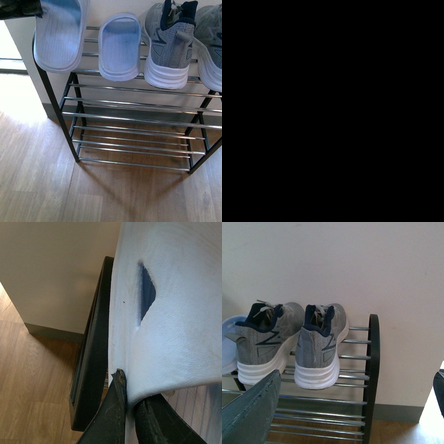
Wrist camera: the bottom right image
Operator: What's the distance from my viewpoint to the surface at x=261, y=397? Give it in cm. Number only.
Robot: 8.0
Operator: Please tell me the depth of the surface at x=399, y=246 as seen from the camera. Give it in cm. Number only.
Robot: 44.9
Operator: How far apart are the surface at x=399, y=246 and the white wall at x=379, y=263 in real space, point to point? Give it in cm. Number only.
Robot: 6.3
